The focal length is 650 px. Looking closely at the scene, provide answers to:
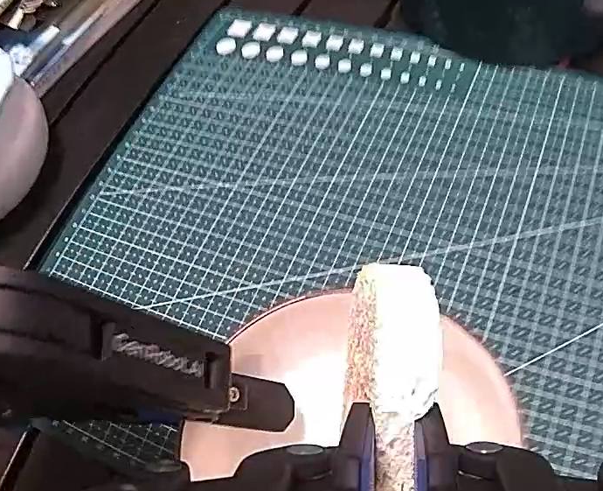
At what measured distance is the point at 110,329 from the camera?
142 mm

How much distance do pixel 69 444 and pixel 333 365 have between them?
15.2 cm

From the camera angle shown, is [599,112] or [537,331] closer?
[537,331]

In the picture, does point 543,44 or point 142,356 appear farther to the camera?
point 543,44

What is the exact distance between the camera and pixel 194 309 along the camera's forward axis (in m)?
0.32

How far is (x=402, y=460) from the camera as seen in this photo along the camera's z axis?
4.61 inches

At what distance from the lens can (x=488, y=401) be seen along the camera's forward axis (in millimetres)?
199

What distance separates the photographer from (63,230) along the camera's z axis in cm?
37.1

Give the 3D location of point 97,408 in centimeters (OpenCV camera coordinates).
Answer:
(-5.1, 3.9, 15.1)

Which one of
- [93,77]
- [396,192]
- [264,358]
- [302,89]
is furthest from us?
[93,77]

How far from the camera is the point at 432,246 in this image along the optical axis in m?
0.31

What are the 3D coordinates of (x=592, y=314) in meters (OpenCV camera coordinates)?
(0.130, 0.031, 0.270)

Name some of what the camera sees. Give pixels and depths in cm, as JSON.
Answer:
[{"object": "green cutting mat", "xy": [485, 218], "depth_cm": 30.9}, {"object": "pale speckled sponge", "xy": [393, 358], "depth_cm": 12.5}, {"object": "pink bowl", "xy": [310, 358], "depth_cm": 22.6}]

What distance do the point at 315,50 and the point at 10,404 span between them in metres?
0.31

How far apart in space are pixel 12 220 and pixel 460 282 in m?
0.27

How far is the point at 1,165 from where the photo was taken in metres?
0.34

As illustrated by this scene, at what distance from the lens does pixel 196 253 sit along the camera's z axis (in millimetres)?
332

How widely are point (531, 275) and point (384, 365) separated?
18.7 cm
